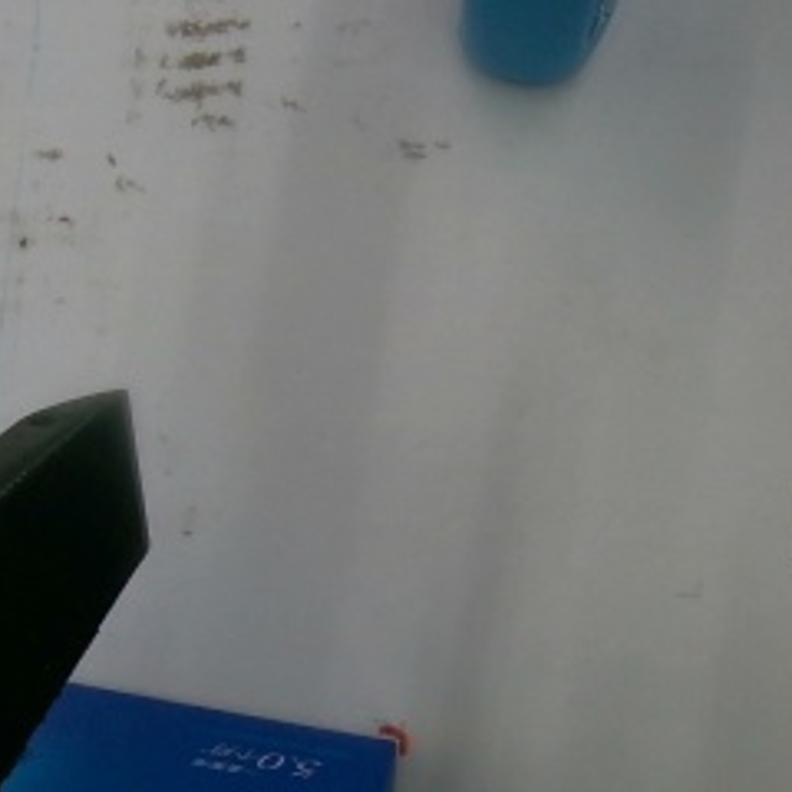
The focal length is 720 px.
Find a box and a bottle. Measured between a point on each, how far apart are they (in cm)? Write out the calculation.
Box: pixel (113, 744), depth ≈ 20.2 cm
Bottle: pixel (529, 37), depth ≈ 20.3 cm
Offset in the image plane ≈ 23.3 cm
Depth offset = 20.3 - 20.2 = 0.1 cm
Total distance = √(offset in the image plane² + depth offset²) = √(23.3² + 0.1²) = 23.3 cm
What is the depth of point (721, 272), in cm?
22.3
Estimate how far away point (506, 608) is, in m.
0.224
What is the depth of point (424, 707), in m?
0.225
